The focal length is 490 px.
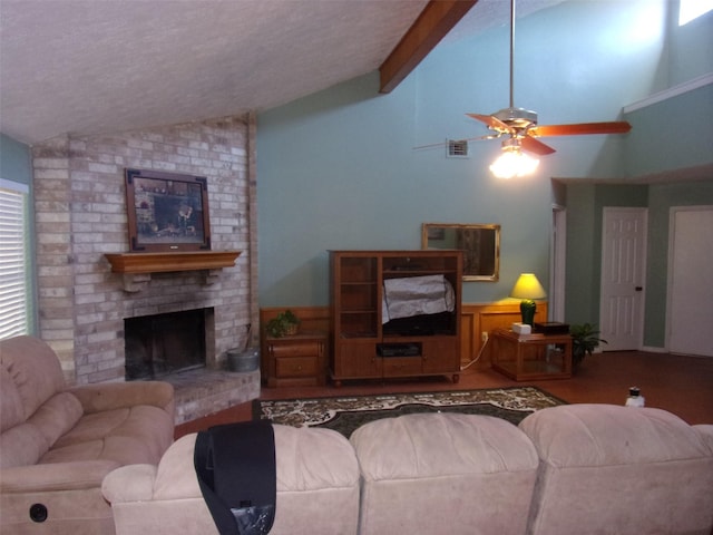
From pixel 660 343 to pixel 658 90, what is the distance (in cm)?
319

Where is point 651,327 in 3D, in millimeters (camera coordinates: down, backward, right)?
(788, -6504, 3897)

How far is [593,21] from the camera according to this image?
5625 mm

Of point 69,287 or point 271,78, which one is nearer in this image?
point 69,287

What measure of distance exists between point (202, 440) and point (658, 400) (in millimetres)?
4592

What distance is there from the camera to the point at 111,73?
2.66 meters

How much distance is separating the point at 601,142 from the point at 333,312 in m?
3.76

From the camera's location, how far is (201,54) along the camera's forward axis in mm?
2955

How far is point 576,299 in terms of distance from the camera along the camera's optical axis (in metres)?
6.38

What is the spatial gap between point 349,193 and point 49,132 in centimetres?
280

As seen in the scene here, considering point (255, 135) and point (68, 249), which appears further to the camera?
point (255, 135)

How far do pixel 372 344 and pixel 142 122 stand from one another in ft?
9.30

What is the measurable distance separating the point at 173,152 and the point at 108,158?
59 cm

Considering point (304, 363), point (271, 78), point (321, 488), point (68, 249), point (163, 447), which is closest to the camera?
point (321, 488)

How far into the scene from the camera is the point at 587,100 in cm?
568

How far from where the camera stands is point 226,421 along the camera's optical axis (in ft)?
12.7

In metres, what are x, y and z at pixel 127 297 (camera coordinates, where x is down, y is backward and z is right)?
(0.23, -3.89, -1.81)

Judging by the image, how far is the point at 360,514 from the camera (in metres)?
1.24

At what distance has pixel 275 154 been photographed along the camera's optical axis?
5.02m

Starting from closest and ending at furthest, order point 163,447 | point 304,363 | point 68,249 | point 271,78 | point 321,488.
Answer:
1. point 321,488
2. point 163,447
3. point 68,249
4. point 271,78
5. point 304,363

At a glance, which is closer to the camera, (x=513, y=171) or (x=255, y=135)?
(x=513, y=171)

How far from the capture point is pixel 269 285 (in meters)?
5.09

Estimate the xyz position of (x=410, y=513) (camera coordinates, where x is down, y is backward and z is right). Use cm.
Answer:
(62, -124, 14)
